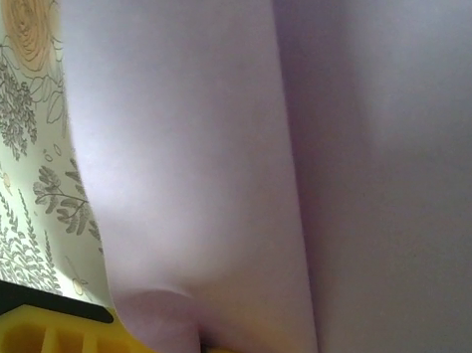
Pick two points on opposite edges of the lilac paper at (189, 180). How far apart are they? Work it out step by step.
True size ≈ 3.7 cm
Edges: (88, 195), (291, 167)
Size in the image = √((291 - 88)² + (195 - 167)²) = 205 px
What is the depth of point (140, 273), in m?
0.08
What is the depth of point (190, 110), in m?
0.06
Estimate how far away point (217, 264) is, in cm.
7.3
